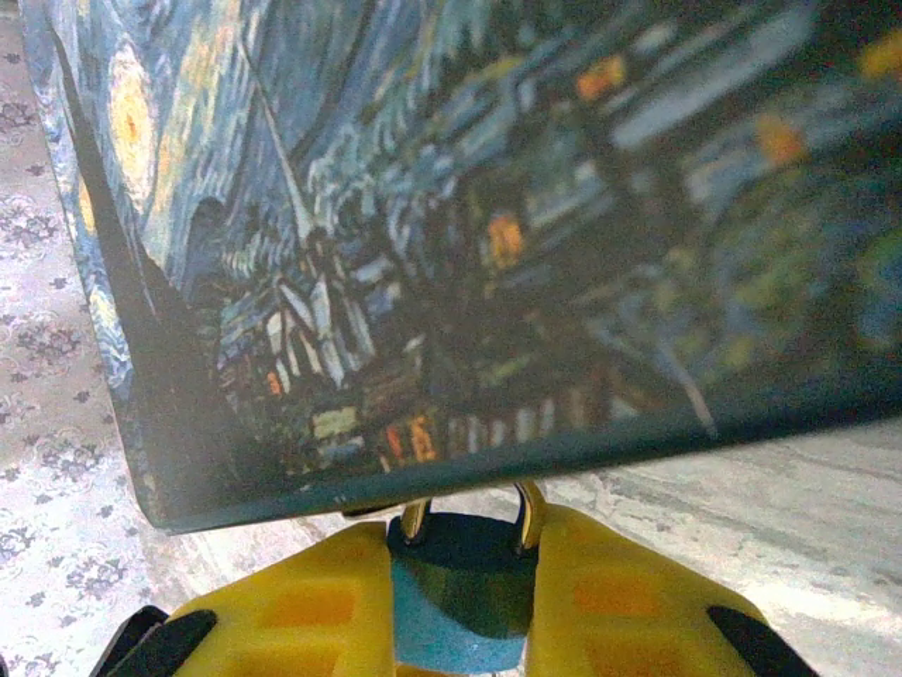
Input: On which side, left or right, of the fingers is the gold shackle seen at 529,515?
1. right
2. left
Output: 1
